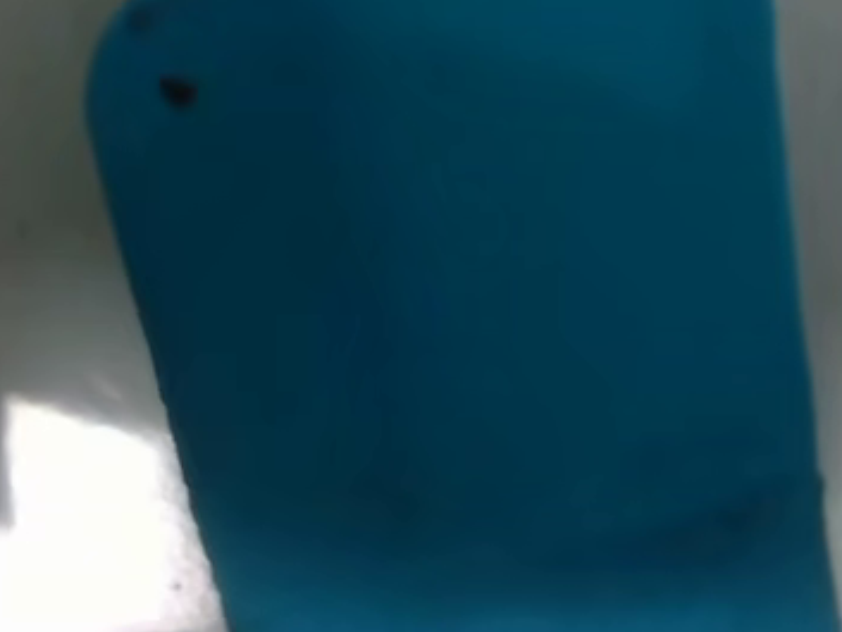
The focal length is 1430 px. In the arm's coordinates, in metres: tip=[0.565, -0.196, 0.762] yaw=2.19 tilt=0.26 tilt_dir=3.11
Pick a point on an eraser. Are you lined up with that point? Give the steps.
Eraser: at (468, 263)
Where the gripper would land: (516, 499)
Error right in the image ~ -0.005 m
Error up in the image ~ 0.022 m
Image right, in the arm's axes = (cos(yaw), sin(yaw)) = (cos(2.19), sin(2.19)) = (-0.580, 0.814)
Image up, in the arm's axes = (-sin(yaw), cos(yaw)) = (-0.814, -0.580)
Move = error right * image right + error up * image up = -0.005 * (-0.580, 0.814) + 0.022 * (-0.814, -0.580) = (-0.015, -0.017) m
Goal = tip + move = (0.565, -0.196) + (-0.015, -0.017) = (0.550, -0.213) m
Length of the move = sqrt((-0.015)**2 + (-0.017)**2) = 0.023 m
Lined up (within 0.02 m)? 0.023 >= 0.02, so no
